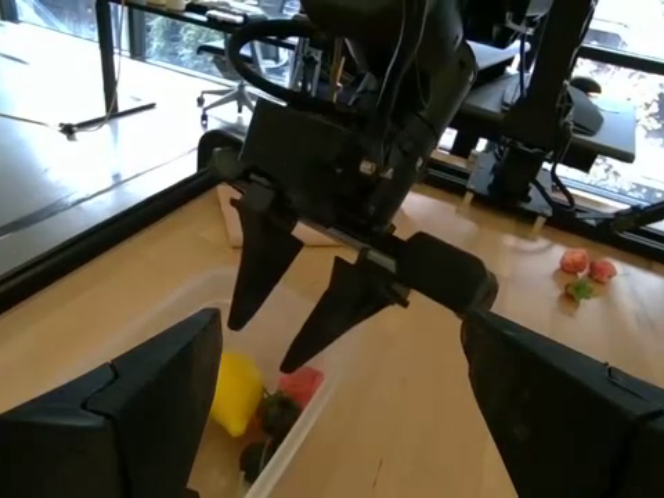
Q1. Where along the depth axis is the spot at 461,235, counting from the camera?
1. 598 mm 2. 1120 mm
A1. 1

Q2. Depth estimate for the spot at 285,71, please.
1. 11134 mm 2. 22338 mm 3. 5550 mm 4. 2766 mm
A2. 4

Q3. does the spot at 542,158 sit closer to the lens than the spot at 212,318 does
1. Yes 2. No
A3. 2

Q4. ok so the spot at 251,454 and the spot at 617,458, which one is further away from the camera in this shot
1. the spot at 251,454 2. the spot at 617,458
A4. 1

Q5. What depth does the camera see the spot at 448,412 at?
1. 357 mm 2. 1475 mm 3. 726 mm
A5. 1

